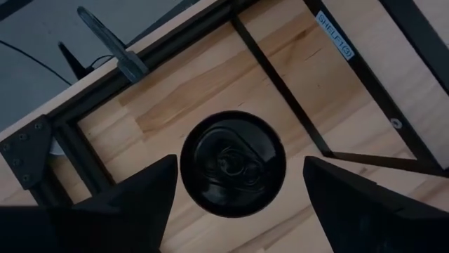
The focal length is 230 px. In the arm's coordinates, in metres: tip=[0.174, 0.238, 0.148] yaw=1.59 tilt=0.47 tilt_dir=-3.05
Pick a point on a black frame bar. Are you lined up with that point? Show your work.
Black frame bar: at (222, 13)
Going straight down, the gripper lands at: (246, 168)
Offset right in the image ≈ -0.020 m
Offset up in the image ≈ 0.172 m
Image right, in the arm's axes = (cos(yaw), sin(yaw)) = (cos(1.59), sin(1.59)) = (-0.019, 1.000)
Image up, in the arm's axes = (-sin(yaw), cos(yaw)) = (-1.000, -0.019)
Move = offset right × image right + offset up × image up = -0.020 × (-0.019, 1.000) + 0.172 × (-1.000, -0.019) = (-0.172, -0.023) m
Goal = tip + move = (0.174, 0.238) + (-0.172, -0.023) = (0.002, 0.215) m
Length of the move = √((-0.172)² + (-0.023)²) = 0.174 m
Lined up (within 0.02 m)? 0.174 ≥ 0.02, so no
